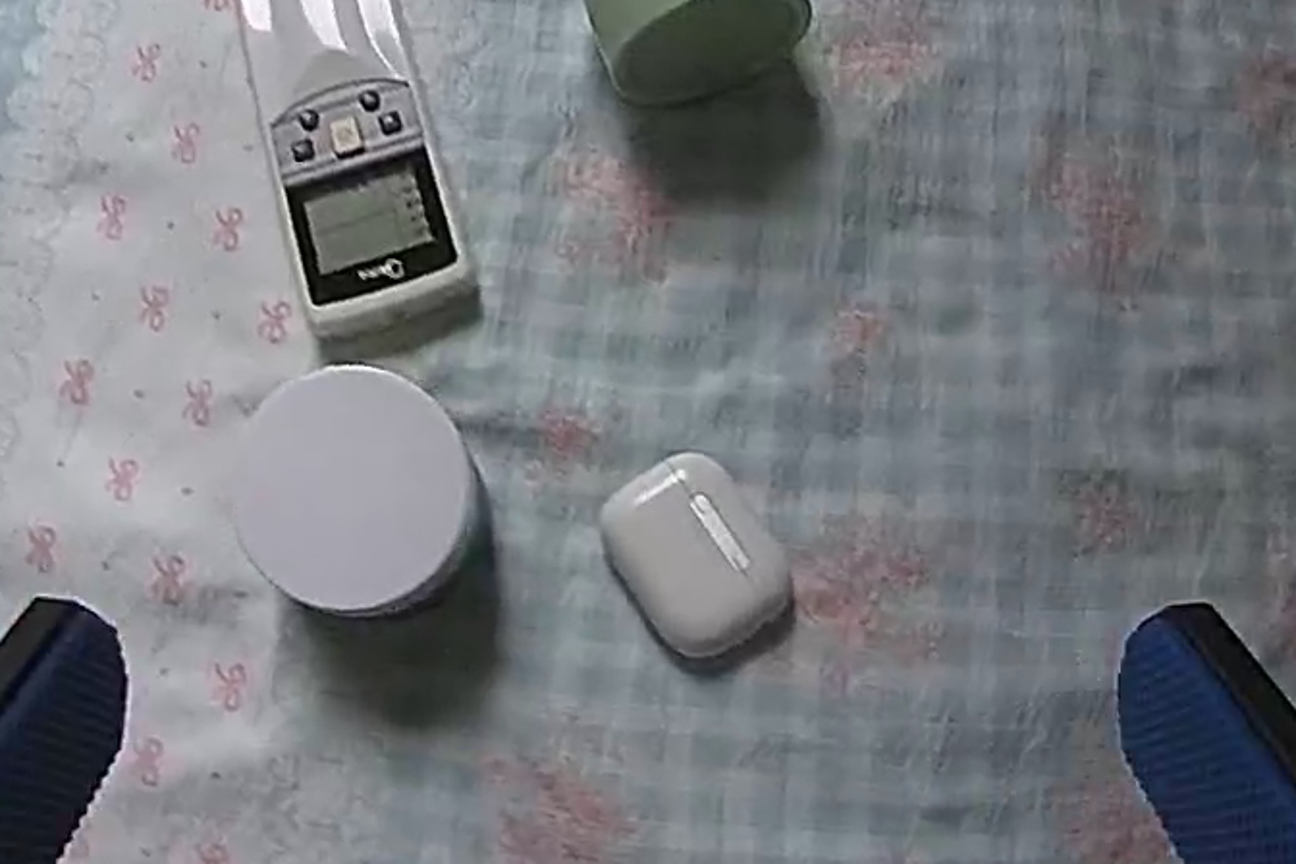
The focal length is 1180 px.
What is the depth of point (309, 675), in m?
0.333
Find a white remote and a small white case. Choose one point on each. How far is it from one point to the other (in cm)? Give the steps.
White remote: at (380, 253), depth ~ 36.4 cm
Small white case: at (702, 566), depth ~ 33.0 cm
Gap across the image ~ 13.3 cm
Depth gap = 36.4 - 33.0 = 3.4 cm
Straight-line distance = sqrt(gap across the image**2 + depth gap**2) = sqrt(13.3**2 + 3.4**2) = 13.7 cm
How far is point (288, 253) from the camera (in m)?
0.376
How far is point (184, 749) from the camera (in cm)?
32.6
